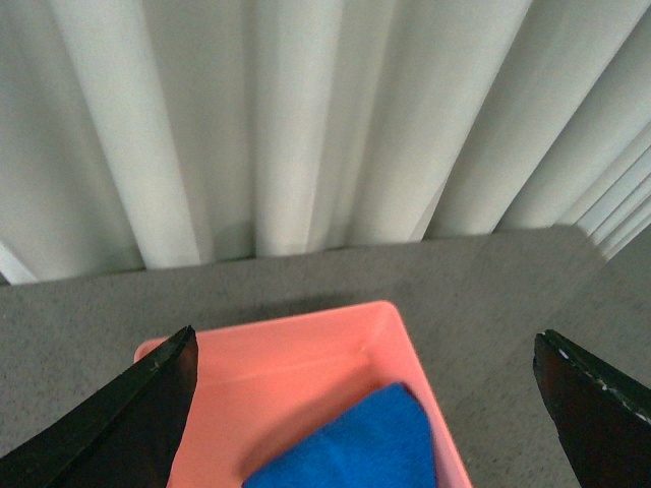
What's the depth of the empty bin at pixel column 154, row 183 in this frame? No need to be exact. Not in the image.
Compute the norm of the vector from the surface at column 355, row 188 to the surface at column 513, row 261. No need to be exact. Approx. 0.29 meters.
Depth of the towel at pixel column 351, row 442 from the viewer? No need to be exact. Approx. 0.36 meters.
